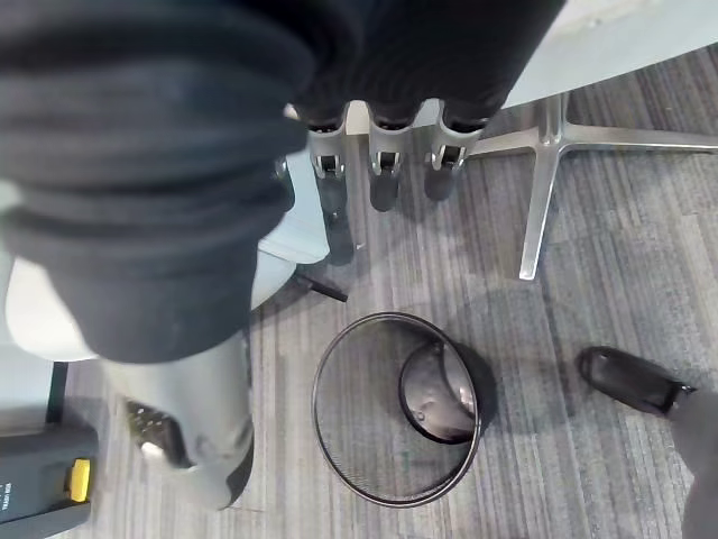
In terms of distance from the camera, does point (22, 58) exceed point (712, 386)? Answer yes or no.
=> No
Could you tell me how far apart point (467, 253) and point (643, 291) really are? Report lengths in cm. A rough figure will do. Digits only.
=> 28
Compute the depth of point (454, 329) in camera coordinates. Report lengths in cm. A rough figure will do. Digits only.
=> 66
